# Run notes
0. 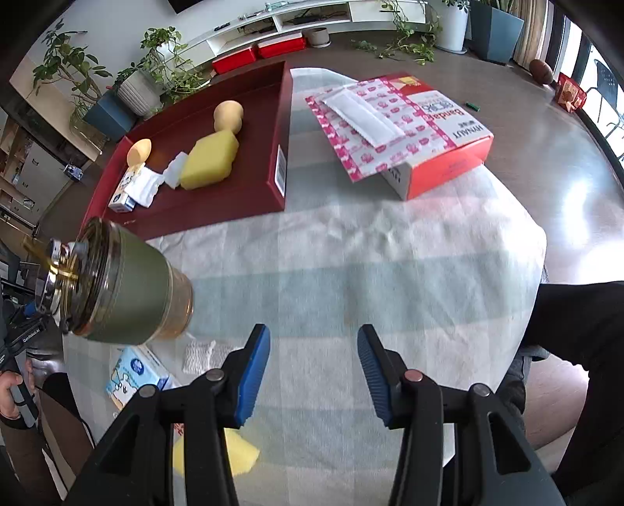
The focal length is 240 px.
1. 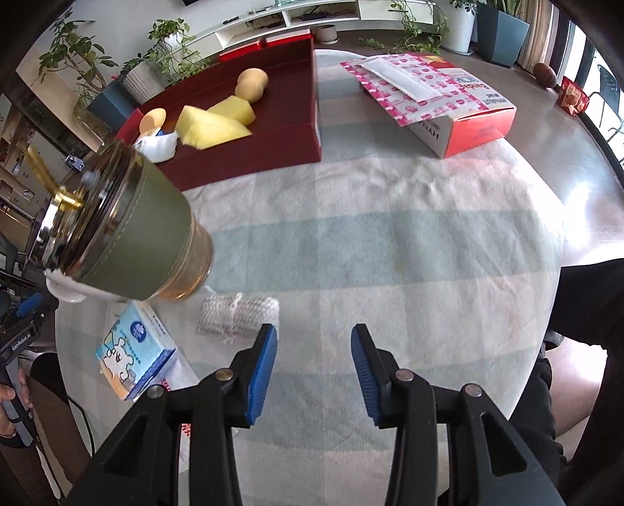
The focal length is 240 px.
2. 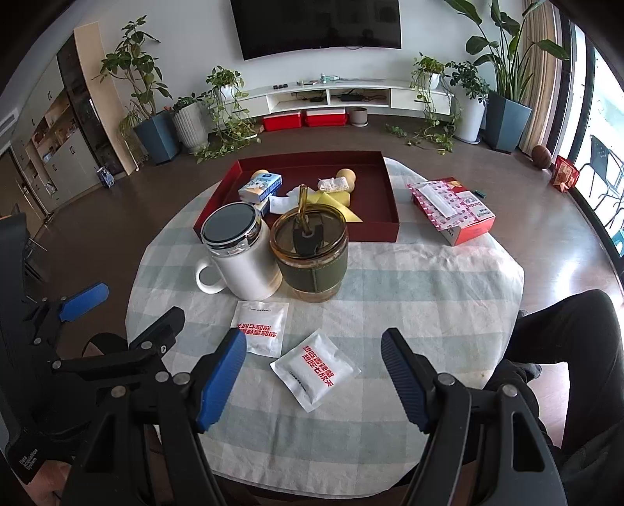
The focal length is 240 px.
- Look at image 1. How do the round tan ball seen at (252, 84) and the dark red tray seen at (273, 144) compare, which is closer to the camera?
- The dark red tray
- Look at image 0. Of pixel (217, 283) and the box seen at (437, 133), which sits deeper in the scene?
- Pixel (217, 283)
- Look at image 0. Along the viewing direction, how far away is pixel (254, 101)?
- 28.0 centimeters
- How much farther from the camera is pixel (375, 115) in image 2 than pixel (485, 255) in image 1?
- 176.0 centimeters
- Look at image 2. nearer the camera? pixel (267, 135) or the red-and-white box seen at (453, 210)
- The red-and-white box seen at (453, 210)
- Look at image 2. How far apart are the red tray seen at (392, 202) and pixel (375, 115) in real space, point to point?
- 208.9 centimeters
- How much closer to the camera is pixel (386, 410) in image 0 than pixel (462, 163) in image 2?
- 125.9 centimeters
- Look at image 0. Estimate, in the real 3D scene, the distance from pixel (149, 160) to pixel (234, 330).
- 34.3 centimeters
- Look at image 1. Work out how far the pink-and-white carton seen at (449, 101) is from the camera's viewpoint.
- 12.6 centimeters
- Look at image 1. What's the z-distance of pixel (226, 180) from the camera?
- 20.1 centimeters
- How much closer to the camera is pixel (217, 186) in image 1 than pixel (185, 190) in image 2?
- 129.4 centimeters
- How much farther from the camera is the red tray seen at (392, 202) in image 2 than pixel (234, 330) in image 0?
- 20.7 centimeters
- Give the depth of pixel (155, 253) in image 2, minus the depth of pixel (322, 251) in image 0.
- 24.5 centimeters
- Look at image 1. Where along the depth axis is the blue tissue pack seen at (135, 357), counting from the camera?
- 13.5 centimeters
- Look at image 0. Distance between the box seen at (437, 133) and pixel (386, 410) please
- 18.4 centimeters
